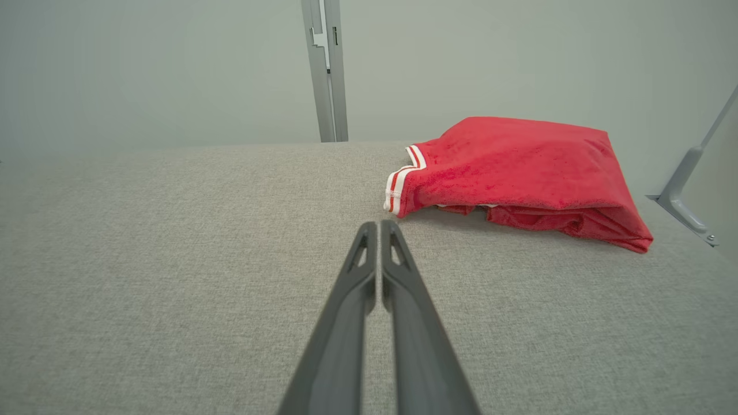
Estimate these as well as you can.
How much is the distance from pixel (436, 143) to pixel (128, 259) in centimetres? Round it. 33 centimetres.
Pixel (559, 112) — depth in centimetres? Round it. 70 centimetres.
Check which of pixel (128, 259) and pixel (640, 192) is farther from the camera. Pixel (640, 192).
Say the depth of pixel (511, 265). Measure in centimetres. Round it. 23 centimetres.
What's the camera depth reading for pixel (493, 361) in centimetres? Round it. 17 centimetres.
